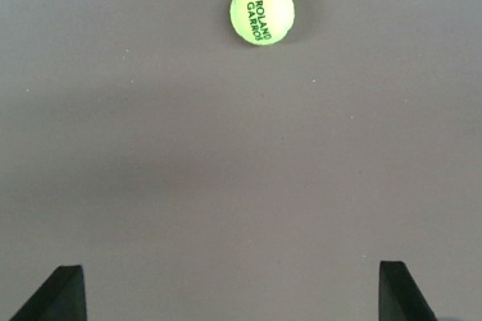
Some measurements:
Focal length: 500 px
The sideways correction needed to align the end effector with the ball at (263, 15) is 6 millimetres right.
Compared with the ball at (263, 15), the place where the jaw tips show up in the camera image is lower.
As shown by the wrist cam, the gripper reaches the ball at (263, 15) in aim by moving up.
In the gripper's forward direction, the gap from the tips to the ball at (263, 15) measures 360 millimetres.
